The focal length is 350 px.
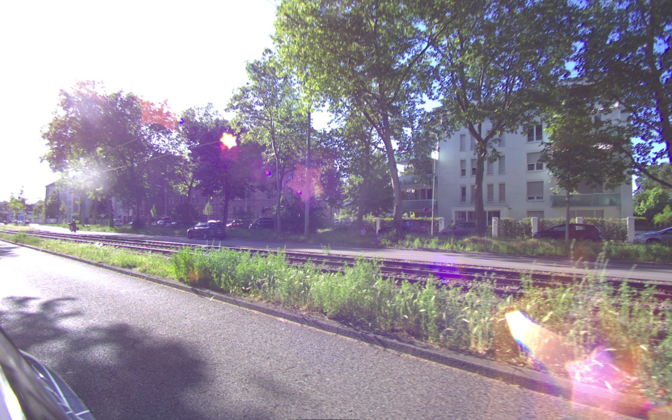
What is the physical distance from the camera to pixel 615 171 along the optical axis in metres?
18.5

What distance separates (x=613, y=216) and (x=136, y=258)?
1463 inches

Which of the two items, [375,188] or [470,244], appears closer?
[470,244]

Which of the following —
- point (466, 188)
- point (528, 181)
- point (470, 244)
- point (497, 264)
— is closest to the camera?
point (497, 264)

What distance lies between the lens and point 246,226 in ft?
127

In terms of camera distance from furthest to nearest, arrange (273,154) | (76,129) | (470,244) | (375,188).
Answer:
1. (76,129)
2. (375,188)
3. (273,154)
4. (470,244)

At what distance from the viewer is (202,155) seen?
138ft

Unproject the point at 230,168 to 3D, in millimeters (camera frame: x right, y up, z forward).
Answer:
(-11224, 4432, 39223)

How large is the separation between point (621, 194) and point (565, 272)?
2852cm

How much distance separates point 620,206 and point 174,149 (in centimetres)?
4876

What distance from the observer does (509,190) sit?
36.6 m

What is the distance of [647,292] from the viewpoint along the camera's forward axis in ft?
25.4

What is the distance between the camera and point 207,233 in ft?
95.8

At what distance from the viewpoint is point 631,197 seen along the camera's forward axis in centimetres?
3028

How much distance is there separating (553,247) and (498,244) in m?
2.52

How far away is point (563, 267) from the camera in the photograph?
1156 centimetres

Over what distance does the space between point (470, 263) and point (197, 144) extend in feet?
123

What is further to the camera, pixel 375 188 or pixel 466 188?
pixel 375 188

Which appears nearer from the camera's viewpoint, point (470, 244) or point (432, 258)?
point (432, 258)

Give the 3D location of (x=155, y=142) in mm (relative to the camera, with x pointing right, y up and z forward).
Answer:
(-23156, 8528, 46020)

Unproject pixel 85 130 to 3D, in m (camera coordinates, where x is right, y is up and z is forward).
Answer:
(-29.58, 9.18, 42.08)

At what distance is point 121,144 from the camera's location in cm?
4104

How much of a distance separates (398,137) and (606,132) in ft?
43.9
